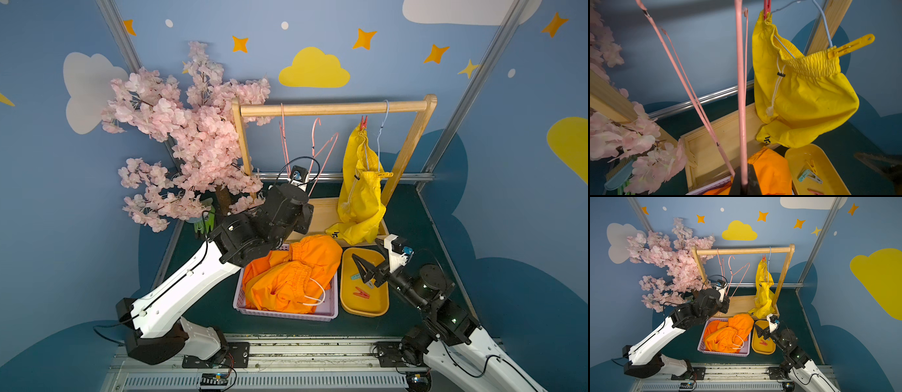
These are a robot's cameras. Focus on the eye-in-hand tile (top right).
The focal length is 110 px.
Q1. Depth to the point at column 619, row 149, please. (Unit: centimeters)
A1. 18 cm

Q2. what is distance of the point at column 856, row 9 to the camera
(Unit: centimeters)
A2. 45 cm

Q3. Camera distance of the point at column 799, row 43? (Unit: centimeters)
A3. 64 cm

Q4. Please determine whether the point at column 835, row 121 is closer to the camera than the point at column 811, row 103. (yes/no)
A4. yes

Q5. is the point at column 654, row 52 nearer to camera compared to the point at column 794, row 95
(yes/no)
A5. no

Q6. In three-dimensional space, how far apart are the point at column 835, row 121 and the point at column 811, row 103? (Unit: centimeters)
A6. 6 cm

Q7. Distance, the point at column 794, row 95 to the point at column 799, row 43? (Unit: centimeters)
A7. 49 cm

